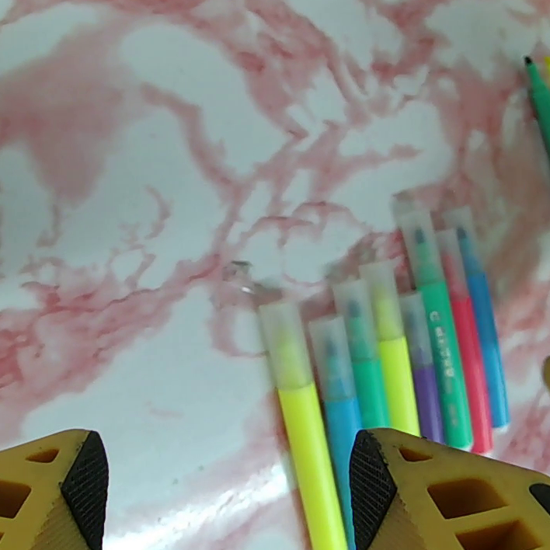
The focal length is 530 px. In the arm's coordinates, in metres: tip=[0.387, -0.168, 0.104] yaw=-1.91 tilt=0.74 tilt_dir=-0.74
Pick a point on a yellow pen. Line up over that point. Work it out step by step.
Yellow pen: at (280, 318)
Where the gripper would land: (105, 371)
Error right in the image ≈ 0.069 m
Error up in the image ≈ 0.019 m
Image right, in the arm's axes = (cos(yaw), sin(yaw)) = (cos(-1.91), sin(-1.91)) = (-0.333, -0.943)
Image up, in the arm's axes = (-sin(yaw), cos(yaw)) = (0.943, -0.333)
Move = error right × image right + error up × image up = 0.069 × (-0.333, -0.943) + 0.019 × (0.943, -0.333) = (-0.005, -0.071) m
New position = tip + move = (0.387, -0.168) + (-0.005, -0.071) = (0.382, -0.239) m
Distance to move = √((-0.005)² + (-0.071)²) = 0.071 m
Lined up already (within 0.02 m)? 0.071 ≥ 0.02, so no
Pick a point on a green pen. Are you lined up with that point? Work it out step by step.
Green pen: at (549, 117)
Where the gripper would land: (105, 371)
Error right in the image ≈ 0.278 m
Error up in the image ≈ 0.135 m
Image right, in the arm's axes = (cos(yaw), sin(yaw)) = (cos(-1.91), sin(-1.91)) = (-0.333, -0.943)
Image up, in the arm's axes = (-sin(yaw), cos(yaw)) = (0.943, -0.333)
Move = error right × image right + error up × image up = 0.278 × (-0.333, -0.943) + 0.135 × (0.943, -0.333) = (0.035, -0.307) m
New position = tip + move = (0.387, -0.168) + (0.035, -0.307) = (0.422, -0.475) m
Distance to move = √(0.035² + (-0.307)²) = 0.309 m
Lined up (within 0.02 m)? 0.309 ≥ 0.02, so no
